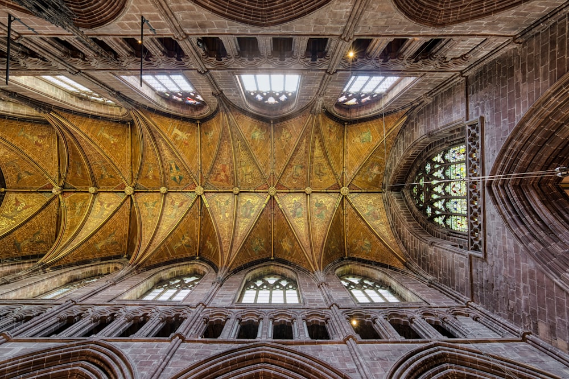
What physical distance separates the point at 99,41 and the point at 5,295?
33.5 feet

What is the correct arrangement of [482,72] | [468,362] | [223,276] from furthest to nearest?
[223,276]
[482,72]
[468,362]

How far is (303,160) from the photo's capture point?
15086 millimetres

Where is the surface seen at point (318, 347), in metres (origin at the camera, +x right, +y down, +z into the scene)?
(0.93, 4.33, 6.97)

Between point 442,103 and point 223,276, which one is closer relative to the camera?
point 442,103

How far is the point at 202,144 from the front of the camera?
14.7 meters

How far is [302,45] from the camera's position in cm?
790

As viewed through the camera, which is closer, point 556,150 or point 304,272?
point 556,150

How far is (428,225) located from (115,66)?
1521 cm

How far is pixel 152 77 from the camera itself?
11.2 m

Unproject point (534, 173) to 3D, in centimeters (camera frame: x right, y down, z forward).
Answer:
(798, -52, 813)

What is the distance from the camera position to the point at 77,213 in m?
15.2

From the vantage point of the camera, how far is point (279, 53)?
8523 mm

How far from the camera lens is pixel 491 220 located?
8680 millimetres

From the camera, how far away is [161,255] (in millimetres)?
14477

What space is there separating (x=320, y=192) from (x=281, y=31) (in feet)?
32.0

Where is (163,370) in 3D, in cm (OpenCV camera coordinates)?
(-290, 434, 612)

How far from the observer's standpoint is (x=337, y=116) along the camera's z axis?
13.5m

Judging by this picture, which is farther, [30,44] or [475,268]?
[475,268]

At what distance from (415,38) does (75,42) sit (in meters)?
10.1

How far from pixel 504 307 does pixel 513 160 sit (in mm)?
4640

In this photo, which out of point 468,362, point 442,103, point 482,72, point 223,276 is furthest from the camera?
point 223,276

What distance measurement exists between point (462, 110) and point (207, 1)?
9166mm
